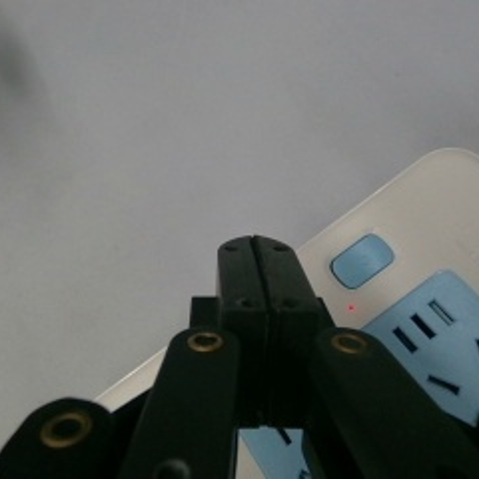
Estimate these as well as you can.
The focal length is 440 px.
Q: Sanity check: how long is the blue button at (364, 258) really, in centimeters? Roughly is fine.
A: 2 cm
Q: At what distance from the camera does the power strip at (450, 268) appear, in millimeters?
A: 124 mm
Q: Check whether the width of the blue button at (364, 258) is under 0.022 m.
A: yes
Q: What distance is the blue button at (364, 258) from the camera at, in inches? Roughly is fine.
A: 5 in
